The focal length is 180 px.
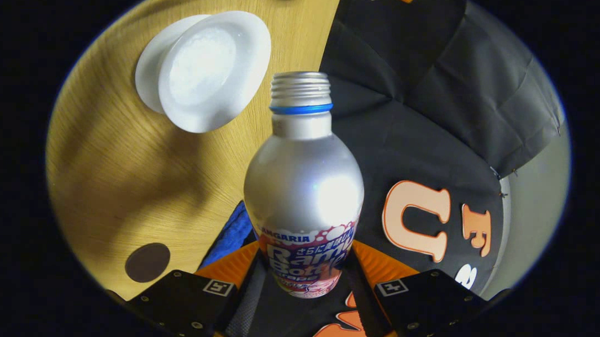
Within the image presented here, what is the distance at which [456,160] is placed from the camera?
1.707 ft

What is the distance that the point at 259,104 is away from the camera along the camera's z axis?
0.980 ft

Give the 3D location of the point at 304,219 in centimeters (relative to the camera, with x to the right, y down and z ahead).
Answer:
(0.2, 2.4, 7.1)

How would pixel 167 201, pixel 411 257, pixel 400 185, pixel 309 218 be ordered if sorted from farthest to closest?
pixel 400 185, pixel 411 257, pixel 167 201, pixel 309 218

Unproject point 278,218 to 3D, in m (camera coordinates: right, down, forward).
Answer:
(-0.009, 0.024, 0.073)

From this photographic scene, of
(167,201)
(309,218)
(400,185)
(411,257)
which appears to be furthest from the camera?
(400,185)

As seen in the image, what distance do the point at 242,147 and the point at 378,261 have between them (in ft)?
0.98

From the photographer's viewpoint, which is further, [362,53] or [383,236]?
[362,53]

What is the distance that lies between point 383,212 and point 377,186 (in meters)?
0.09

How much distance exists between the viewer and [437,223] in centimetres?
40.6

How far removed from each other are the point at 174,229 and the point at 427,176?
686 millimetres

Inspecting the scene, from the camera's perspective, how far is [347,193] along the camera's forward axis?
0.07 metres

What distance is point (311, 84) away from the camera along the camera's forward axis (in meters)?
0.07

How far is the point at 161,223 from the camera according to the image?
173 mm

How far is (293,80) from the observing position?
0.07m

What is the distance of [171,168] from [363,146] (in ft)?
1.66

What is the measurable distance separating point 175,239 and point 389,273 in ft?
0.94

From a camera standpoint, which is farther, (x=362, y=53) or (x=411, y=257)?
(x=362, y=53)

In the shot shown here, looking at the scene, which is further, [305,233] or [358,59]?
[358,59]

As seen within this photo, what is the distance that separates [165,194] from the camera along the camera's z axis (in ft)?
0.57

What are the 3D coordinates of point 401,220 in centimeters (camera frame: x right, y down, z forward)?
(28.4, 16.8, 41.8)

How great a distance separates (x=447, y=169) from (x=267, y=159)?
713mm

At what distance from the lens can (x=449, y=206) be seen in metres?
0.43
